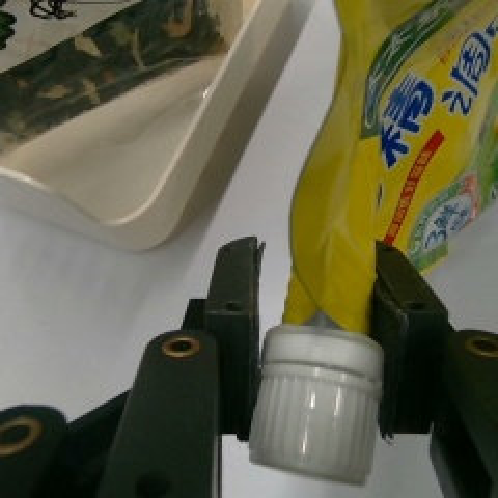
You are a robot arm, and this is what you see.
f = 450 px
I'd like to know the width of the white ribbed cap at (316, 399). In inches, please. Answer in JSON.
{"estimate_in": 0.8}
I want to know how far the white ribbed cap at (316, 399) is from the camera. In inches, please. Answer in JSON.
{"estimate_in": 2.9}
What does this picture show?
A black gripper is positioned around the neck of a yellow pouch with a white cap, next to a pale tray holding a package, all on a white surface.
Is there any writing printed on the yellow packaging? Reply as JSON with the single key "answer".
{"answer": "yes"}
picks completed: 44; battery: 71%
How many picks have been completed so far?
44 picks have been completed.
